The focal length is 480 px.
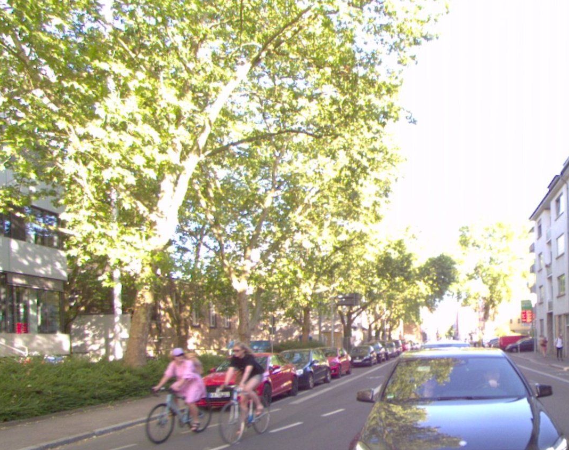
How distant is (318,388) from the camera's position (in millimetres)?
17974

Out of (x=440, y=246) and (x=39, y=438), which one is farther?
(x=440, y=246)

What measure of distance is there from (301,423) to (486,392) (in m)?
6.09

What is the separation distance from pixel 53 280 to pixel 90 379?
19.1m

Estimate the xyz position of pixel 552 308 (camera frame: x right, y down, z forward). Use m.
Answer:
(20.62, 5.75, 33.63)

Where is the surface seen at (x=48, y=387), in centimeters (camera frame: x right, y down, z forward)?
(-522, 389, 1288)

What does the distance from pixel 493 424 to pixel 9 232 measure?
30.6 m

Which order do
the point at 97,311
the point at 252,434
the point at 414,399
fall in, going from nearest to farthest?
1. the point at 414,399
2. the point at 252,434
3. the point at 97,311

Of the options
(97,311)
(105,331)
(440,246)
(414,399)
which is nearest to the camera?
(414,399)

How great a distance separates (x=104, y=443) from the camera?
1009cm

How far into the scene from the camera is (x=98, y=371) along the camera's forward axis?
15.9 m

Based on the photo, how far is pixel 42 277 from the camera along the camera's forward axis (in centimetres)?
3157

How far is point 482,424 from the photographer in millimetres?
3679

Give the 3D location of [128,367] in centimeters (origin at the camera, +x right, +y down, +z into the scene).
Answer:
(-444, 435, 1615)

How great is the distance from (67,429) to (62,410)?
1358 mm

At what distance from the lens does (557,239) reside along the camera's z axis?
3263 centimetres

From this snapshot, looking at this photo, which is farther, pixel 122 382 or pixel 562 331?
pixel 562 331

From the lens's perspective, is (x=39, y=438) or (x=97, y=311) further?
(x=97, y=311)

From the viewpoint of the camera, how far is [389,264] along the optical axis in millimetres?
33047

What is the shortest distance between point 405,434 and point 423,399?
107 inches

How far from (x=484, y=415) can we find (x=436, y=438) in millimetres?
732

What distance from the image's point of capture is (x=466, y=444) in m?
3.21

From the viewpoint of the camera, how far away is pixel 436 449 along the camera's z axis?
3211mm
